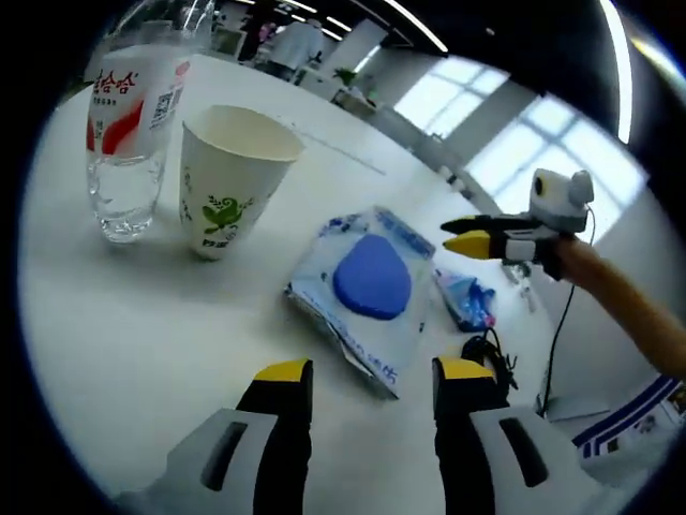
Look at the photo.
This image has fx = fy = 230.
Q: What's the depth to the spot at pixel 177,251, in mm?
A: Depth: 109 millimeters.
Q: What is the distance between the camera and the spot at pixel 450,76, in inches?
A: The camera is 108.6 inches from the spot at pixel 450,76.
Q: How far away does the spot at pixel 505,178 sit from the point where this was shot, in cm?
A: 212.2 centimeters or so.
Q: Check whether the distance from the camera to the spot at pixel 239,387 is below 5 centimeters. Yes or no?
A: no
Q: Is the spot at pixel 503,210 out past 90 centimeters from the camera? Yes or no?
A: yes
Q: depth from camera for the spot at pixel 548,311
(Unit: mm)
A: Looks like 1600 millimeters.
